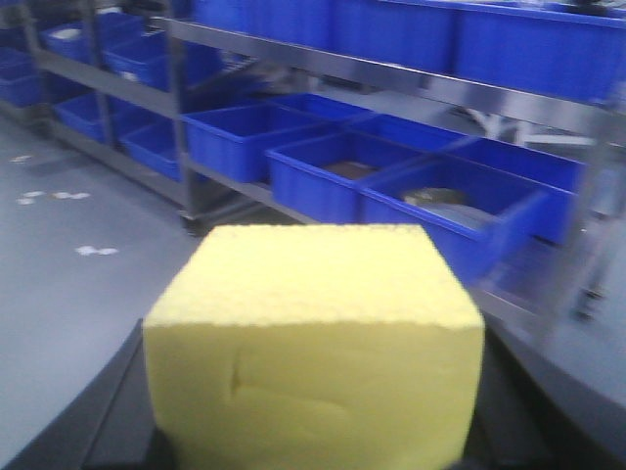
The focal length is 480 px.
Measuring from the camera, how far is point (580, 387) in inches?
3.38

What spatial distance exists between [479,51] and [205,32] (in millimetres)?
887

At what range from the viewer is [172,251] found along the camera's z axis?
1982 millimetres

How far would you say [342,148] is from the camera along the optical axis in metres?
1.803

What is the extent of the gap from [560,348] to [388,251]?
1.712 metres

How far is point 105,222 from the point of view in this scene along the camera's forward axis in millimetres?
2155

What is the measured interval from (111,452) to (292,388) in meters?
0.029

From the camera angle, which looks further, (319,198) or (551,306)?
(319,198)

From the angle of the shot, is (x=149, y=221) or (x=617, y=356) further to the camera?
(x=149, y=221)

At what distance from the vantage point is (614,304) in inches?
70.00

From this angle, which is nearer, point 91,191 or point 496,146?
point 496,146

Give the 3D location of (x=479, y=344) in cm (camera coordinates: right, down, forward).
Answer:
(2.7, 2.0, 7.9)

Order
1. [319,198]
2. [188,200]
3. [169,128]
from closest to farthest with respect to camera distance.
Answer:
1. [319,198]
2. [188,200]
3. [169,128]

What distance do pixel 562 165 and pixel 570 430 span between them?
5.605 ft

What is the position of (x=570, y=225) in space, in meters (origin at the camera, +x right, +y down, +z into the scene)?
(0.546, 0.014, 1.034)

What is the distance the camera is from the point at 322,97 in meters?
2.219

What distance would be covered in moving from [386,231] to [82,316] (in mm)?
1721

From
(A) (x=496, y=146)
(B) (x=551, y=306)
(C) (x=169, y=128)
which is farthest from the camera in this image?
(C) (x=169, y=128)

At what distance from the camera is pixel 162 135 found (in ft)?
7.840

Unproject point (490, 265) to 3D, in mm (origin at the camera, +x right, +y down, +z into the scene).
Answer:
(453, 119, 1239)

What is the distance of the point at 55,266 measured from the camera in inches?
72.87

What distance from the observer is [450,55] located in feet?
3.867

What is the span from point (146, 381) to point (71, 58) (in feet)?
8.803
